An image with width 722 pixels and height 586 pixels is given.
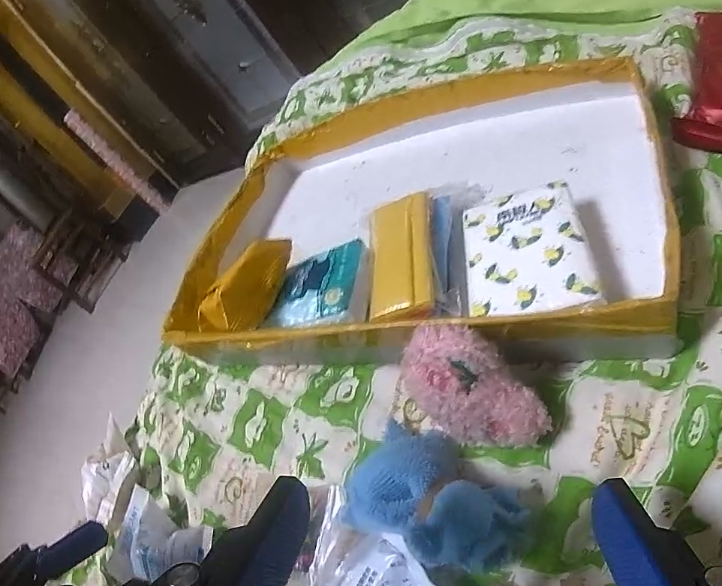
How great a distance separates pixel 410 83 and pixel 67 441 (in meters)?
2.150

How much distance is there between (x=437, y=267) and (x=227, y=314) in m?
0.115

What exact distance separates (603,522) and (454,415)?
0.073m

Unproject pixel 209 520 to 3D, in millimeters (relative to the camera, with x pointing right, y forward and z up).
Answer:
(-93, 233, -125)

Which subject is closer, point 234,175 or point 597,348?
point 597,348

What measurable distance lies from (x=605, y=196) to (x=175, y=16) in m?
1.828

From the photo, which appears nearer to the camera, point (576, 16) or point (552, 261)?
point (552, 261)

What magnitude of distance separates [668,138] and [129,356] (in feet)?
6.235

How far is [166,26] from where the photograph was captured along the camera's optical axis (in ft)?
4.957

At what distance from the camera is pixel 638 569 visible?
0.066m

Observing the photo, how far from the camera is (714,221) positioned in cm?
15.8

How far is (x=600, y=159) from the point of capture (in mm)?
222

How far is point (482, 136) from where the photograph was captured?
0.942 feet

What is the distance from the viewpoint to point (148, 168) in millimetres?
2490

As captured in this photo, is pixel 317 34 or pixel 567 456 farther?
pixel 317 34

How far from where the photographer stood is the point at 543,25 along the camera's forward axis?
11.86 inches

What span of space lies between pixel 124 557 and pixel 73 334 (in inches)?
109.68

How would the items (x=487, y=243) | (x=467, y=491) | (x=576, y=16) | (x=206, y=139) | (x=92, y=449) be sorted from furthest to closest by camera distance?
(x=206, y=139), (x=92, y=449), (x=576, y=16), (x=487, y=243), (x=467, y=491)

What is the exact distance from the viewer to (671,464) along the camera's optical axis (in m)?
0.119

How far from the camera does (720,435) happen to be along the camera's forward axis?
0.112m

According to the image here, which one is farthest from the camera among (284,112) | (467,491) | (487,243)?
(284,112)

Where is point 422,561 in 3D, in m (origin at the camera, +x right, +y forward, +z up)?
(0.017, 0.128, -0.085)

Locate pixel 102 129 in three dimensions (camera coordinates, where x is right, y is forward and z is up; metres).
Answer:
(-1.519, 2.249, 0.975)
